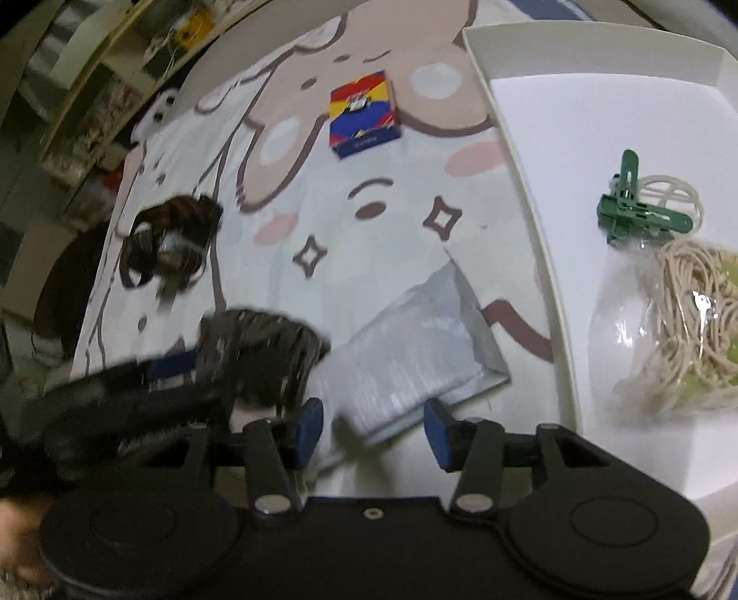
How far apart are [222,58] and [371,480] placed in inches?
34.55

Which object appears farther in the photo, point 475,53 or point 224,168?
point 224,168

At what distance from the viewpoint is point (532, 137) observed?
186 mm

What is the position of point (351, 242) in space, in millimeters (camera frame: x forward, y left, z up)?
(239, 19, 55)

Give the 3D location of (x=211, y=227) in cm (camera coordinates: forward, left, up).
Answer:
(31.1, 16.9, 9.4)

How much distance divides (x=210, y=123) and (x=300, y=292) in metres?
0.376

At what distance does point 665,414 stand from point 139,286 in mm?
409

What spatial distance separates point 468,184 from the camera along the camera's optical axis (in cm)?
21.2

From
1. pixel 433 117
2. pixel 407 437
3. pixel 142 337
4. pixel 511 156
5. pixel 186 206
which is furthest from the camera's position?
pixel 142 337

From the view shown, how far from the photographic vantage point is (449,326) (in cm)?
15.5

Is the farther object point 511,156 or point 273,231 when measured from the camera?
point 273,231

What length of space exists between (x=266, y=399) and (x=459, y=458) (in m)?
0.126

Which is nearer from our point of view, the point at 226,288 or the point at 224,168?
the point at 226,288

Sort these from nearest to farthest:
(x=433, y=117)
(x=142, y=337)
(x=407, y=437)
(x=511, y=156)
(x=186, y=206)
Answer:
(x=407, y=437) < (x=511, y=156) < (x=433, y=117) < (x=186, y=206) < (x=142, y=337)

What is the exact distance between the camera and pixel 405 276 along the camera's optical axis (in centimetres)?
21.3

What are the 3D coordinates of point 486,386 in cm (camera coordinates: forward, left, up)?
(15.7, -5.2, -3.2)

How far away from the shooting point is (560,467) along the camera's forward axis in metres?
0.063

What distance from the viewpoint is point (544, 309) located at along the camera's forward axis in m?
0.165

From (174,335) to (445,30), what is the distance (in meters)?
0.417

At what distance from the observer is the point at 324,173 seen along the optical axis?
272mm

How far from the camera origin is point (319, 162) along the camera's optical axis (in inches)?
10.98

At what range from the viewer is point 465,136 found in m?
0.223

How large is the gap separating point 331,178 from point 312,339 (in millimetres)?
145
